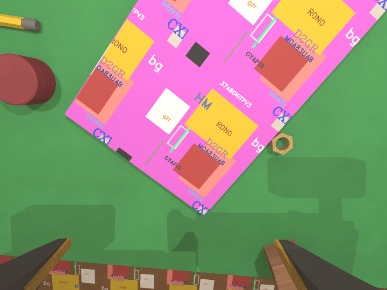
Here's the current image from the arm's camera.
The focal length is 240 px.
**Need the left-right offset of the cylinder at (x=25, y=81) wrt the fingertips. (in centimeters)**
left 13.4 centimeters

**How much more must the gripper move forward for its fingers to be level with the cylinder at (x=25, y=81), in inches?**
4.1 inches

